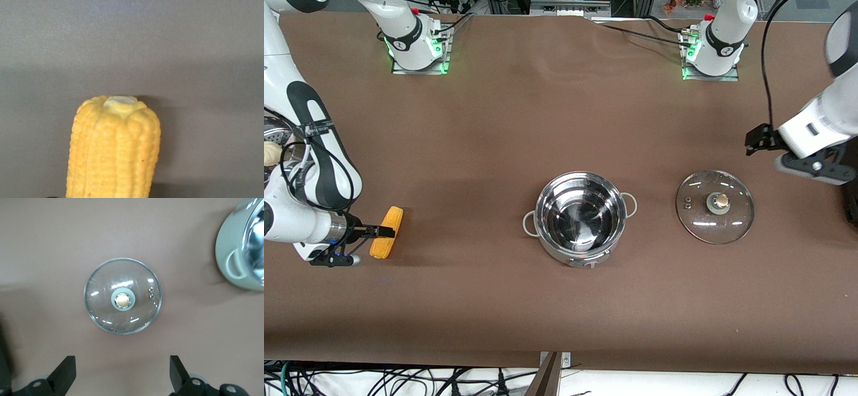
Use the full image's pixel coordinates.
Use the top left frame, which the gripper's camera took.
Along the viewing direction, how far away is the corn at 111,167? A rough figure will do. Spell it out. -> Twelve centimetres
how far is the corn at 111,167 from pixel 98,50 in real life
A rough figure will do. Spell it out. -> Seven centimetres
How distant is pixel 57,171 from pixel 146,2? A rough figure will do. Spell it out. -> Thirteen centimetres
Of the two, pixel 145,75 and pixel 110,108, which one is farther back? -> Pixel 145,75
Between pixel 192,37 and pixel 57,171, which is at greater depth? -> Pixel 57,171
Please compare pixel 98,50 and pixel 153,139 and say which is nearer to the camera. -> Pixel 153,139
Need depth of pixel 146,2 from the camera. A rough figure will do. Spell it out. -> Fifteen centimetres
